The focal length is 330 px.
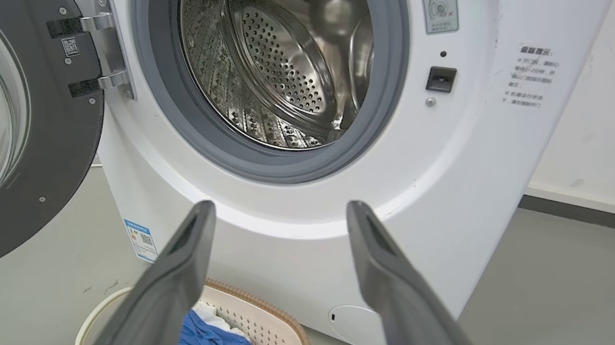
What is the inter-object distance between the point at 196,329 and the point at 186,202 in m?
0.202

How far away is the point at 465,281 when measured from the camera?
0.412 meters

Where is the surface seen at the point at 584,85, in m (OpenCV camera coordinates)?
(0.605, -0.191, 0.783)

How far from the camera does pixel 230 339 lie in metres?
0.500

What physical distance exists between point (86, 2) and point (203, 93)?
194 millimetres

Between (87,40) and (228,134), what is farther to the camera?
(228,134)

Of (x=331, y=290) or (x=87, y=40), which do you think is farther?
(x=331, y=290)

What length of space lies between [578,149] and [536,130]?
28.02 inches

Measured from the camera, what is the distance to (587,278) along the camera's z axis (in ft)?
2.506

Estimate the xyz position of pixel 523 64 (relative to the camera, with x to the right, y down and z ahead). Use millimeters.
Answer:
(170, -86, 283)

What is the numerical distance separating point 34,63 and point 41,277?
564 mm

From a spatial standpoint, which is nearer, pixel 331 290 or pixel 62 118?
pixel 62 118

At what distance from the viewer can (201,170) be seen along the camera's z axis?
1.651 ft

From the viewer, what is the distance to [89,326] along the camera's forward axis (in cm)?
41.8

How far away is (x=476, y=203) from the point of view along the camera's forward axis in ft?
1.170

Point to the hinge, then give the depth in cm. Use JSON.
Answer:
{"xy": [106, 47], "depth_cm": 43.1}

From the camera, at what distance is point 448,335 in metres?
0.069

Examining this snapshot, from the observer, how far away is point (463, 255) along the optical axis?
0.395 m
